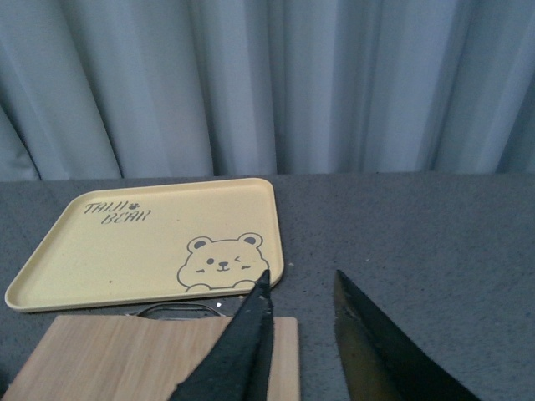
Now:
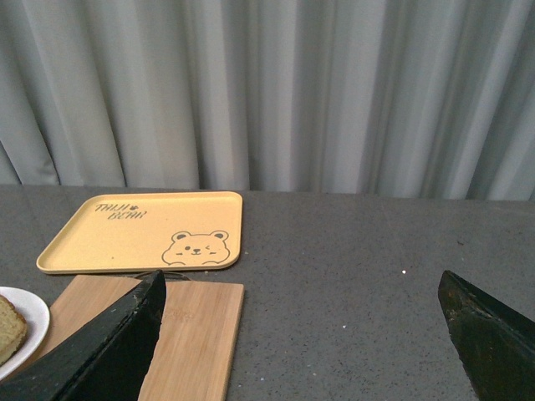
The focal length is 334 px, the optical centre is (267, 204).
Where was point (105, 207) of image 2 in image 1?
[97, 207]
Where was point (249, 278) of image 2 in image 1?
[302, 304]
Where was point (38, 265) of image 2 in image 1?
[6, 300]
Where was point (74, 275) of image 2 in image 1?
[57, 313]
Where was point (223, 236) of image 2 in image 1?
[256, 240]
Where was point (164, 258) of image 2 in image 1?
[180, 279]
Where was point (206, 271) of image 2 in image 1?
[240, 297]
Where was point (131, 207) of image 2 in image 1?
[131, 206]
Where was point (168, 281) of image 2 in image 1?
[188, 318]
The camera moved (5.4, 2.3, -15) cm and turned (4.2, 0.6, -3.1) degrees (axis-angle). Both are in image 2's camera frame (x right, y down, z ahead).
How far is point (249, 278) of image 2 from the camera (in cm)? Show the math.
In image 1: (302, 304)
Lens distortion: small
Corrected for the turn = (302, 304) rotated by (-4.2, -0.6, 3.1) degrees = (293, 333)
Shift in y = 333 − 278 = 55 px
Pixels from centre = 333 − 204 = 129 px
Depth = (focal length × move down − pixels from centre × move ahead) / shift = (334 × 2.3 − 129 × (-15)) / 55 = (768.2 − (-1935)) / 55 = 2703.2 / 55 = 49.1 cm
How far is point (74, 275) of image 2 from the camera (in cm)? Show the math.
In image 1: (57, 313)
Lens distortion: small
Corrected for the turn = (57, 313) rotated by (-4.2, -0.6, 3.1) degrees = (40, 329)
Shift in y = 329 − 275 = 54 px
Pixels from centre = 329 − 204 = 125 px
Depth = (focal length × move down − pixels from centre × move ahead) / shift = (334 × 2.3 − 125 × (-15)) / 54 = (768.2 − (-1875)) / 54 = 2643.2 / 54 = 48.9 cm
